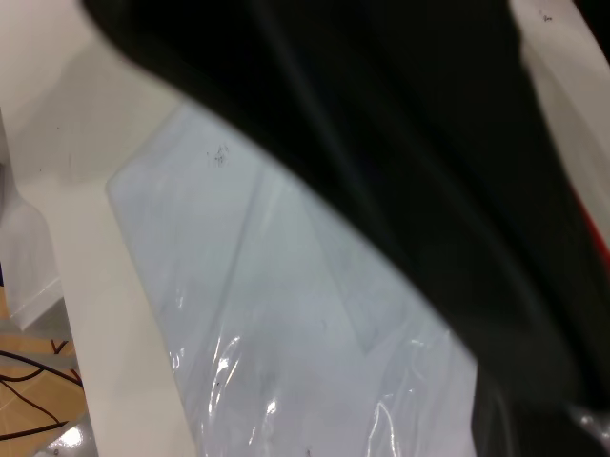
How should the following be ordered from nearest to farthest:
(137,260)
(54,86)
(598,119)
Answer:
(598,119) → (137,260) → (54,86)

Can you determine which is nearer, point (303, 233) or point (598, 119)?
point (598, 119)

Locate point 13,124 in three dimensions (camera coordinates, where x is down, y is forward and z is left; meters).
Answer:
(-0.088, 0.469, 0.229)

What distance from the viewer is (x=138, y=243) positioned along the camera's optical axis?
354mm

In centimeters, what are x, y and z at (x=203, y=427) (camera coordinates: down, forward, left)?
(9.9, 29.6, 4.9)

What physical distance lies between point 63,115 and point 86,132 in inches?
1.40

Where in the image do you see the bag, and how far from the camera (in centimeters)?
(287, 287), 28.5 centimeters

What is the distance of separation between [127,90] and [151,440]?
0.225 m

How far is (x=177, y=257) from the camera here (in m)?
0.332

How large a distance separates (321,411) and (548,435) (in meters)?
0.177

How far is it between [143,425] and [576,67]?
0.273 metres

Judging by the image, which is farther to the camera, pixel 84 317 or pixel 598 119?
pixel 84 317

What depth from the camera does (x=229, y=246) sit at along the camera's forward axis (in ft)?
1.023

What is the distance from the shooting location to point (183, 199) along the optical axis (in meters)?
0.340

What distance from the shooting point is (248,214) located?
1.015ft

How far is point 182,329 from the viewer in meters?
0.318

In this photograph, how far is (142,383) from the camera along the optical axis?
0.327 m

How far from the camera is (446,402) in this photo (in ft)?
0.756
